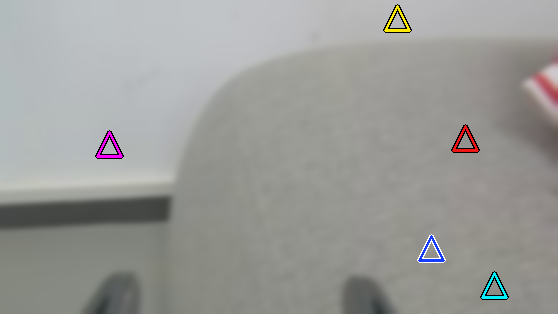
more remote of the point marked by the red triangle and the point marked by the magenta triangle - The point marked by the magenta triangle.
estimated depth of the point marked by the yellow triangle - 64.1 centimetres.
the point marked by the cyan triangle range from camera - 17.4 centimetres.
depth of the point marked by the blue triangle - 19.3 centimetres.
